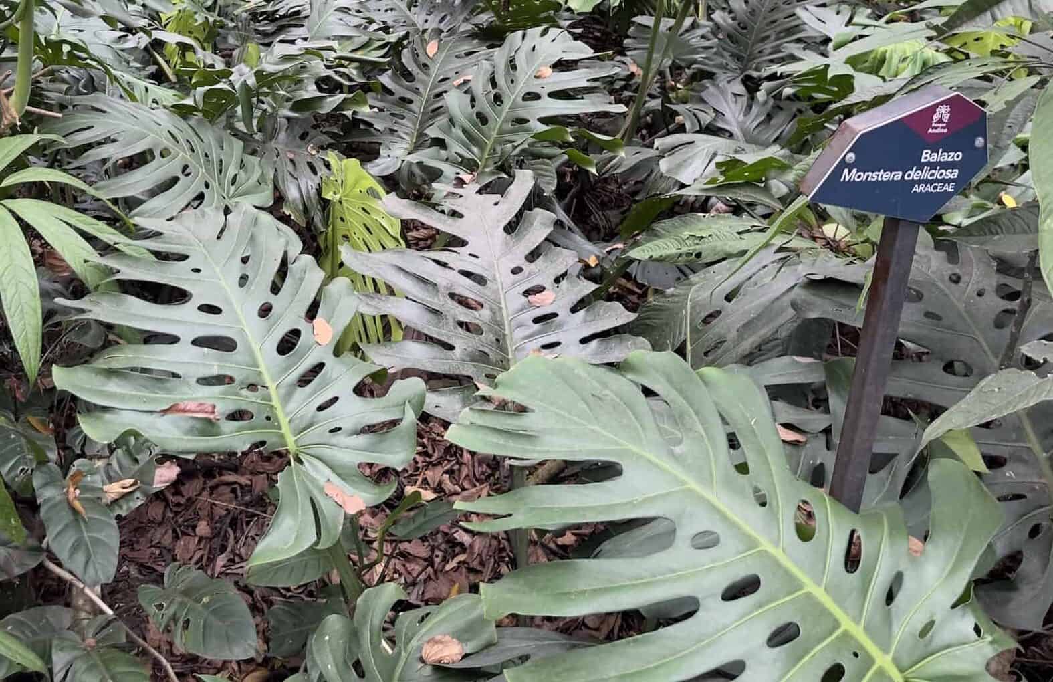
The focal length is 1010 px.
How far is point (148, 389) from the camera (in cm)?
115.8
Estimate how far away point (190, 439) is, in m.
1.135
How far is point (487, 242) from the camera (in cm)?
141.7
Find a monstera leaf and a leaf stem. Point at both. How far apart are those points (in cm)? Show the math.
Monstera leaf: pixel (247, 368), depth: about 124.2 cm
Leaf stem: pixel (345, 574), depth: about 124.1 cm
Difference across the image: about 28.1 cm
Depth difference = 124.2 - 124.1 = 0.1 cm
Distance = sqrt(difference across the image^2 + depth difference^2) = sqrt(28.1^2 + 0.1^2) = 28.1 cm
